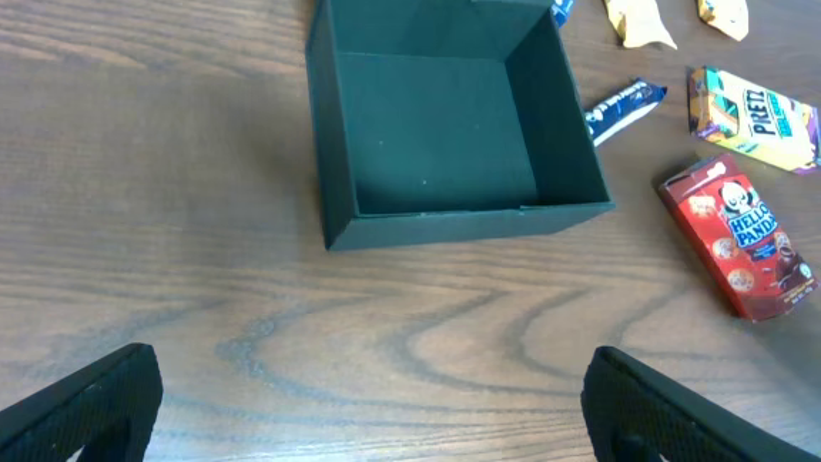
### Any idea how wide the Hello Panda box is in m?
Around 0.075 metres.

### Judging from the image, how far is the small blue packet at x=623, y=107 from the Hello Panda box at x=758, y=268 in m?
Around 0.184 metres.

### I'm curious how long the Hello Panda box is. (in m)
Around 0.146 metres.

